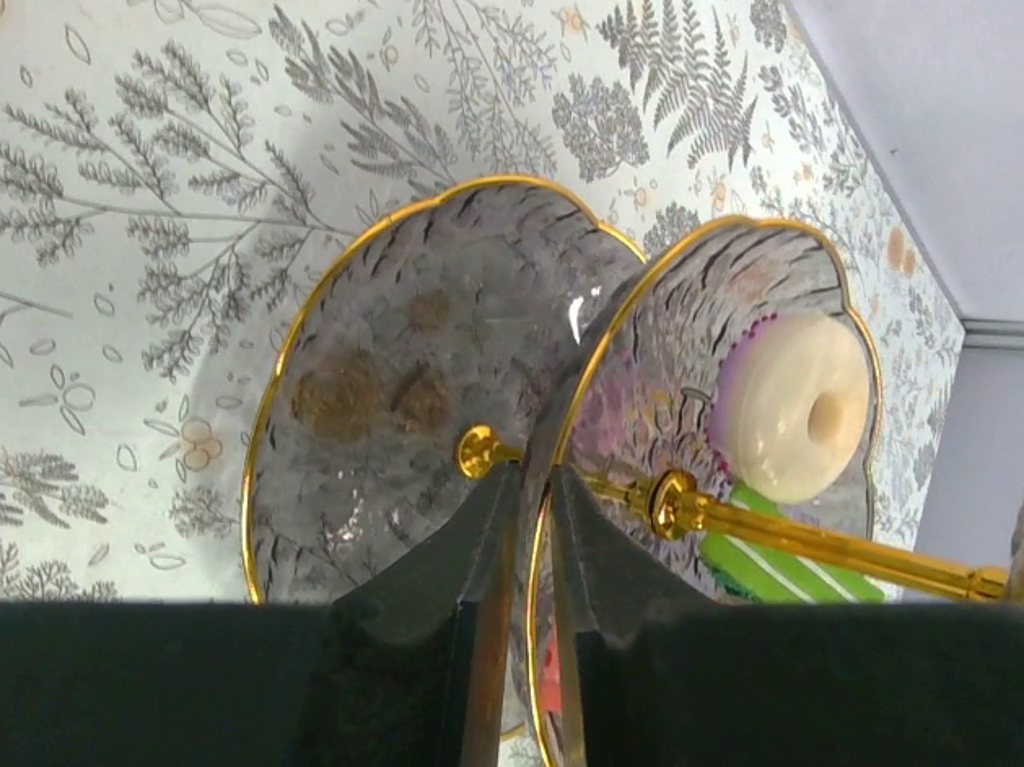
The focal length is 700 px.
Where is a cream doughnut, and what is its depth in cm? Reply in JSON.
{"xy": [788, 417], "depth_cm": 22.2}
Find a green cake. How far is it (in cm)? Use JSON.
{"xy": [764, 575], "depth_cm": 23.7}
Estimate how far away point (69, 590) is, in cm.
21.7
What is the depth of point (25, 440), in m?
0.206
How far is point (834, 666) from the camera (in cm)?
3.2
